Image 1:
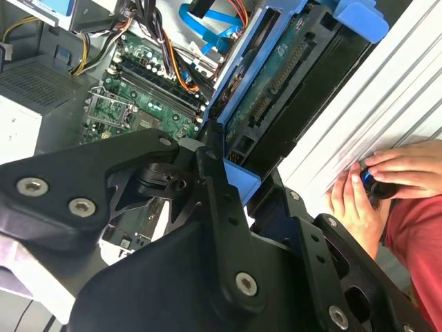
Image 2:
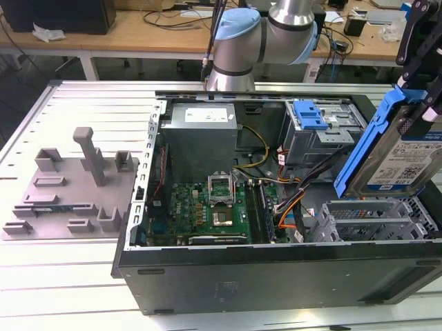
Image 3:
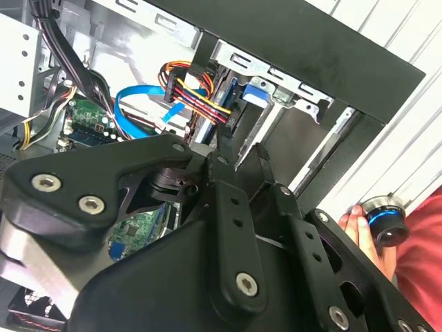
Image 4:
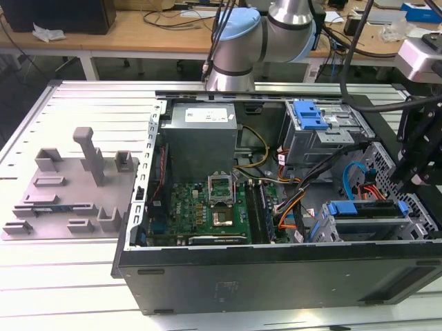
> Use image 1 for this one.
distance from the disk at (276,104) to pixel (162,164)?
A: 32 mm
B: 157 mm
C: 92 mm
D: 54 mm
D
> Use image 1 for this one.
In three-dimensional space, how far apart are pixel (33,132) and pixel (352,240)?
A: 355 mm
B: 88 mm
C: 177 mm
A
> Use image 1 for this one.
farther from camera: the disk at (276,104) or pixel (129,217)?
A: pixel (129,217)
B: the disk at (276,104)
A
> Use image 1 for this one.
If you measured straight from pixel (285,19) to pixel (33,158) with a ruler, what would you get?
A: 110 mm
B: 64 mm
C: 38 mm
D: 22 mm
A
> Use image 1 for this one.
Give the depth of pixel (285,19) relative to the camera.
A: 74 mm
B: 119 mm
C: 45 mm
B
